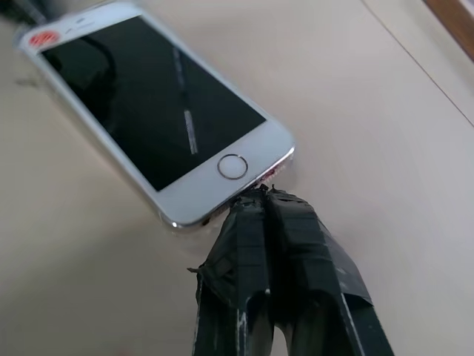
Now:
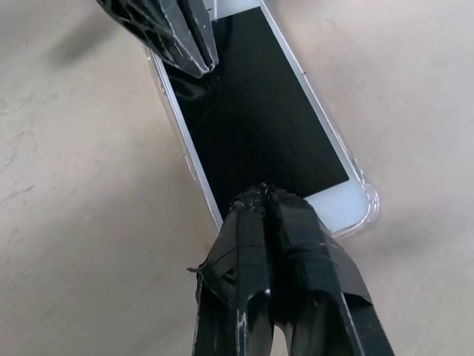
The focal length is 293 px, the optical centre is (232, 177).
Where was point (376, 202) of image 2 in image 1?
hidden
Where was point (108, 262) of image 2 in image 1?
out of view
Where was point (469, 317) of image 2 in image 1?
out of view
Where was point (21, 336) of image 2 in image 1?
out of view
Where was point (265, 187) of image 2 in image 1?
on the gripper
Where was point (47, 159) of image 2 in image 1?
out of view
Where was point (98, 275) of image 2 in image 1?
out of view
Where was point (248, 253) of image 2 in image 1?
on the gripper
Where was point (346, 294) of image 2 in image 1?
on the gripper
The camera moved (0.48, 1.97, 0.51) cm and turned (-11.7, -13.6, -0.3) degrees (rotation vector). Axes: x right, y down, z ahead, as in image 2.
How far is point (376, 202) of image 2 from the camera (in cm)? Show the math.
Same point in image 1: hidden, so can't triangulate
Depth ≈ 11.3 cm
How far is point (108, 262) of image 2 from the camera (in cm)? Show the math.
Same point in image 1: out of view, so can't triangulate
Depth ≈ 10.6 cm
